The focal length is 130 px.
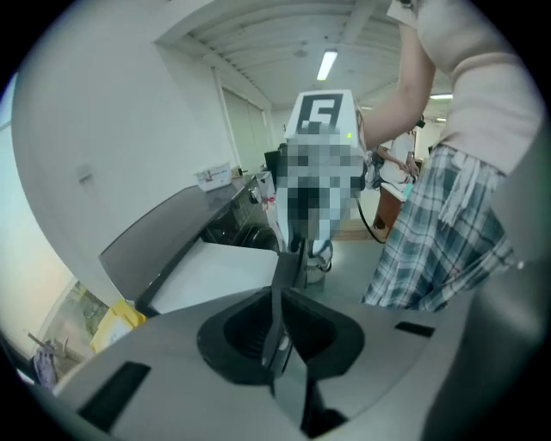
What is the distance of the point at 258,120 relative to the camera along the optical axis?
3540mm

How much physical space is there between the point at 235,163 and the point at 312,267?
1995 mm

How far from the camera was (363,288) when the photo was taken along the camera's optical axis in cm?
83.4

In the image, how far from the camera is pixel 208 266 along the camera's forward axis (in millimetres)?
220

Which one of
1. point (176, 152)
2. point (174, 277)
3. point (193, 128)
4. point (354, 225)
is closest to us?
point (174, 277)

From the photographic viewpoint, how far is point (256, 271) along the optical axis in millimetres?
212

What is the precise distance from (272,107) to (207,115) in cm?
426.5

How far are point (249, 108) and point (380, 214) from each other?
3.87 meters

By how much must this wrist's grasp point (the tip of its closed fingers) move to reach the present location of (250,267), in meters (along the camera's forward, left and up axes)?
(0.111, 0.048, -0.025)

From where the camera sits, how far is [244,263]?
0.752 ft

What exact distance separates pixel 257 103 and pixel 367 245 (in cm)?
466.5

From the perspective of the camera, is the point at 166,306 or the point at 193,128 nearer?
the point at 166,306

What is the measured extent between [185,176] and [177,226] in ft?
3.66

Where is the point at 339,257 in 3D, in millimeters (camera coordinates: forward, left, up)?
(1135, -619, -325)

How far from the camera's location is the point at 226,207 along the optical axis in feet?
1.14

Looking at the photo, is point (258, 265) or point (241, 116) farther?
point (241, 116)

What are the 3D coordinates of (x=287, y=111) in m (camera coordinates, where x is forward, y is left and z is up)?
(4.075, -0.535, 4.253)

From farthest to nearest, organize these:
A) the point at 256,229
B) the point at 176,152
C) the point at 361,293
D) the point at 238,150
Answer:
the point at 238,150, the point at 176,152, the point at 361,293, the point at 256,229

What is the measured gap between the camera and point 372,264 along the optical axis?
977 millimetres

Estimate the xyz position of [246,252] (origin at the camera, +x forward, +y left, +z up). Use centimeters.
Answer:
(25.2, 5.4, -6.0)

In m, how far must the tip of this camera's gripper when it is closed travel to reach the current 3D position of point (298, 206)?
0.11

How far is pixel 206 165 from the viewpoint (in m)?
1.37

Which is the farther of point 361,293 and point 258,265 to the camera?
point 361,293

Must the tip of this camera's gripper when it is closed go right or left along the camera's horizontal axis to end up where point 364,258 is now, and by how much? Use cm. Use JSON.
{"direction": "right", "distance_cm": 83.4}

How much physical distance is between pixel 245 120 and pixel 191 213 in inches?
135.11

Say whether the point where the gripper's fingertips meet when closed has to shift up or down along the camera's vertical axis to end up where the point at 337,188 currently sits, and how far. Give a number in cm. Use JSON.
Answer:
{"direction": "up", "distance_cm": 9.4}

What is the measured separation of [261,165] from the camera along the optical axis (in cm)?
374.8
